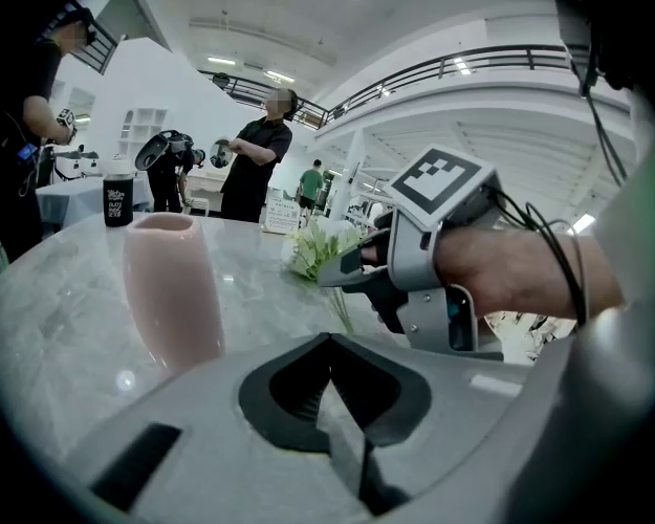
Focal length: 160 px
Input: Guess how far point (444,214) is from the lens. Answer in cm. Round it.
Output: 9 centimeters.
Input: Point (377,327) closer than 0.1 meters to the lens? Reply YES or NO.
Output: NO.
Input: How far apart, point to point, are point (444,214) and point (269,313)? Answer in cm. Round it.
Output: 22 centimeters.
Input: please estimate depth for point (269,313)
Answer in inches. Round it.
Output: 8 inches.
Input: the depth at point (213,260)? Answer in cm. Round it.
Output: 26 centimeters.
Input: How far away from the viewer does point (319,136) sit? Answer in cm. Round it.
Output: 386 centimeters.
